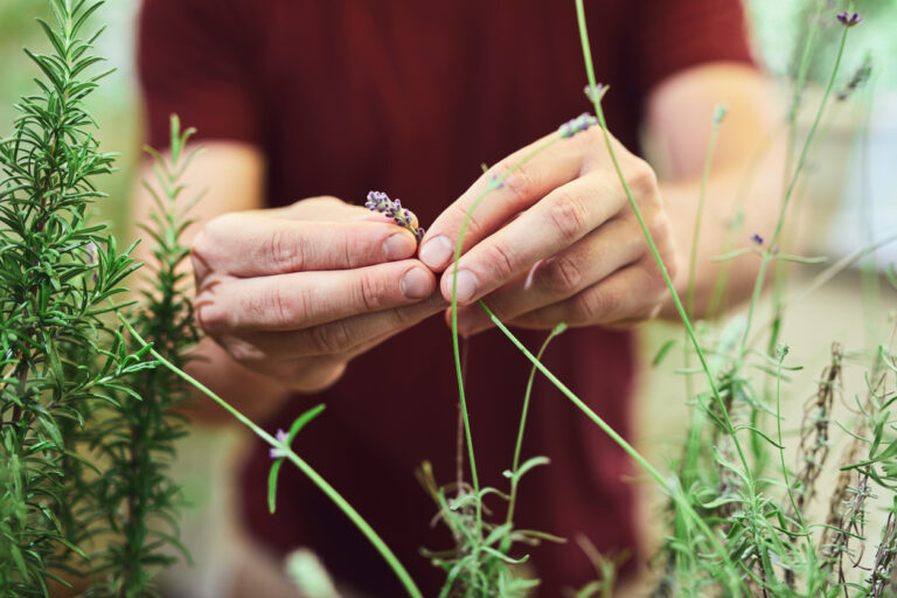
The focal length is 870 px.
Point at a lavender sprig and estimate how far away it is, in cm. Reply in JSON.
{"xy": [394, 211], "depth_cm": 33.5}
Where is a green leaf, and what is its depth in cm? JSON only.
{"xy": [273, 485], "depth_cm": 28.9}
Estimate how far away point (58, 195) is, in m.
0.31
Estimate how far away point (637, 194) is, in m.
0.36
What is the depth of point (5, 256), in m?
0.30
